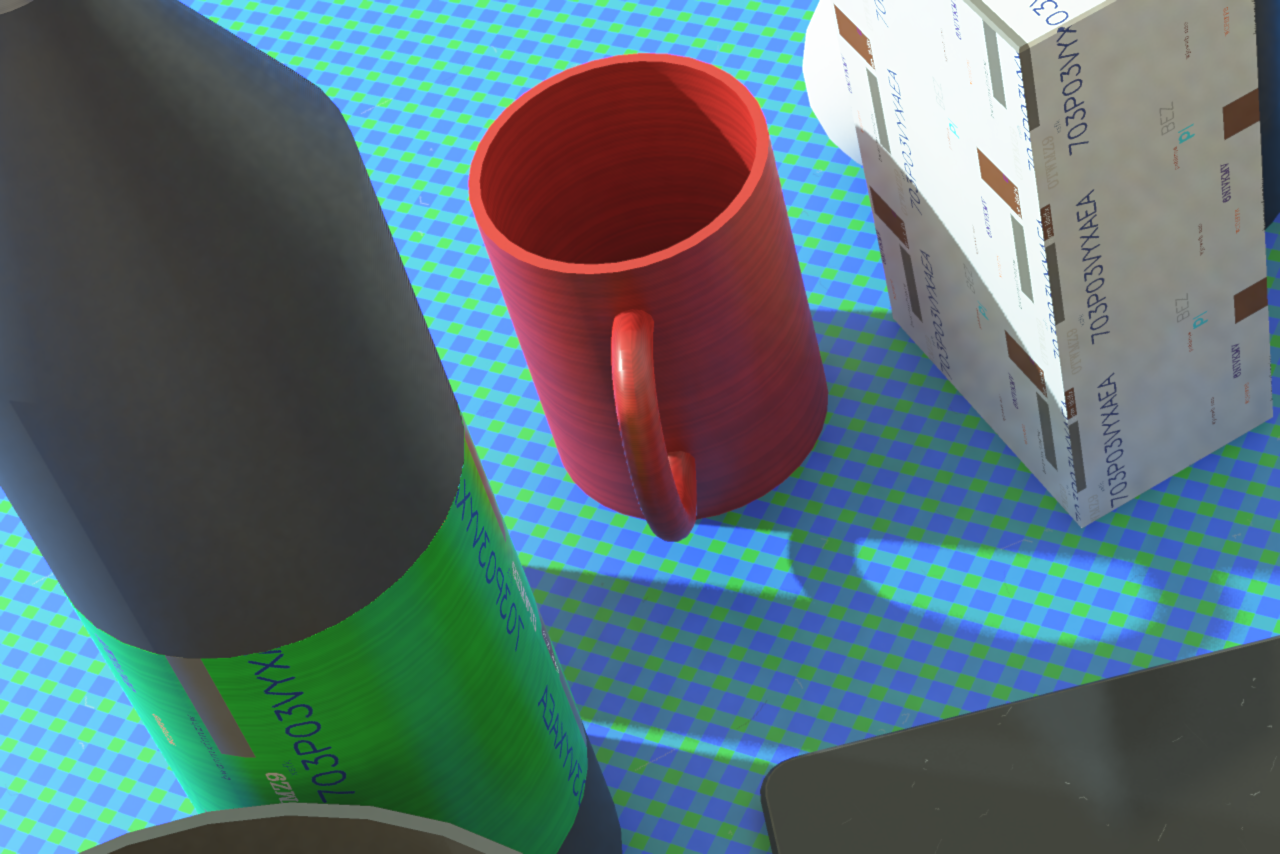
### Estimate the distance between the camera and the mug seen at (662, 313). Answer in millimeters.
674 mm.

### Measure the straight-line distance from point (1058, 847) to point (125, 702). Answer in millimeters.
251 mm.

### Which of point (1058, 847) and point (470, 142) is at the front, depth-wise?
Point (1058, 847).

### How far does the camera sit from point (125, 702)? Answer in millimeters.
734 mm.

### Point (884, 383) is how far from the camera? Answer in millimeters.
752 mm.

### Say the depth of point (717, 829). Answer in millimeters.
673 mm.

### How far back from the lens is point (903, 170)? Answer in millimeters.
691 mm.

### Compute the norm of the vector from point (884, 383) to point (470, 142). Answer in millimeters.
168 mm.

